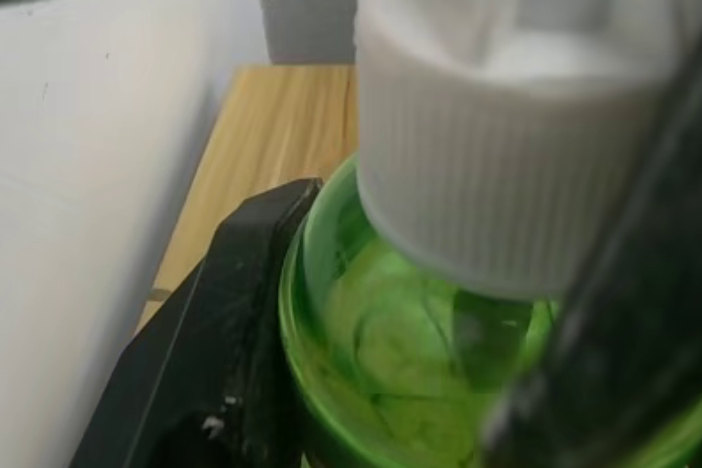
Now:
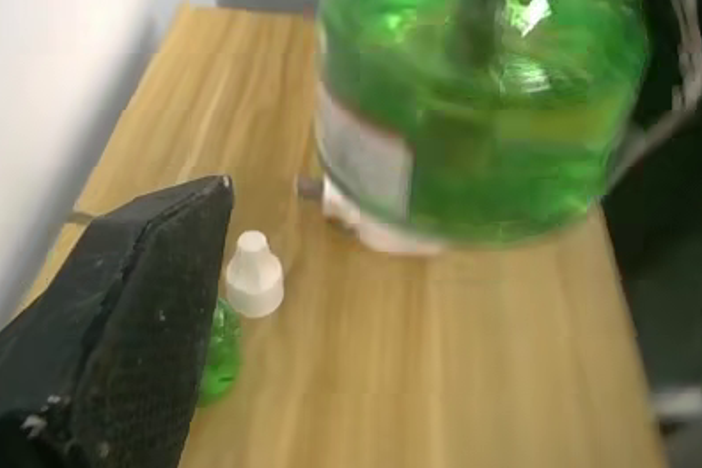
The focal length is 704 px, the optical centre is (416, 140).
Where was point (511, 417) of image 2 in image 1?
hidden
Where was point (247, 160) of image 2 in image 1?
hidden
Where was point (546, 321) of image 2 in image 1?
hidden
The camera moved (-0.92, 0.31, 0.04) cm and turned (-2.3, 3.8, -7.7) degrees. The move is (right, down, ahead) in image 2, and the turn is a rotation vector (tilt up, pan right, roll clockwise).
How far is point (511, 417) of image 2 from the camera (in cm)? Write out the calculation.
In image 1: hidden, so can't triangulate
Depth by eye ≈ 30.4 cm
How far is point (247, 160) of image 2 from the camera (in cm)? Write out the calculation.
In image 1: hidden, so can't triangulate
Depth by eye ≈ 39.9 cm
